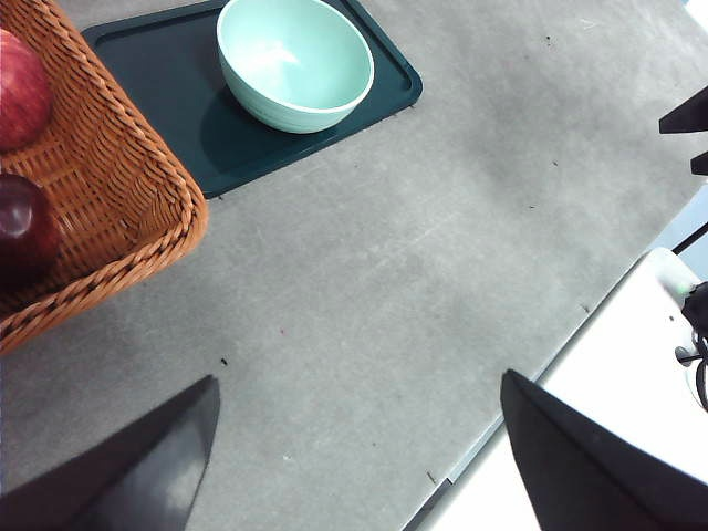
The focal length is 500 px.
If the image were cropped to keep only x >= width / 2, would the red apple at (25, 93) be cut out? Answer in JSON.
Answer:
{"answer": "yes"}
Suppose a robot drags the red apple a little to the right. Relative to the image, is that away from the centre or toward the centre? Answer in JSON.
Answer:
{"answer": "toward the centre"}
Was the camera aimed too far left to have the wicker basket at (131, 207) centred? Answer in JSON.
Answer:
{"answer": "no"}
